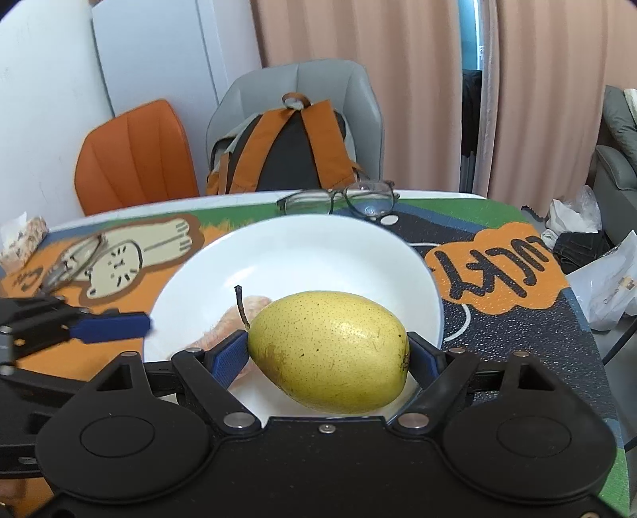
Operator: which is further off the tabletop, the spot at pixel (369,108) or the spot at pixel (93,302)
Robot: the spot at pixel (369,108)
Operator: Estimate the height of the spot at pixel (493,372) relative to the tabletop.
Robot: 10 cm
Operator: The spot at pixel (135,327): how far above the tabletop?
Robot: 6 cm
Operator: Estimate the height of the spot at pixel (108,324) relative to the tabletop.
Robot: 8 cm
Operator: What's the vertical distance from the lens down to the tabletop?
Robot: 18 cm
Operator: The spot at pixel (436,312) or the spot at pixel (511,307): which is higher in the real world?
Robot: the spot at pixel (436,312)
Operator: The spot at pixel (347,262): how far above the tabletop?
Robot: 2 cm
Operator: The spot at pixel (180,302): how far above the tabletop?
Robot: 3 cm
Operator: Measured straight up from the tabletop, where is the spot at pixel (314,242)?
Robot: 3 cm
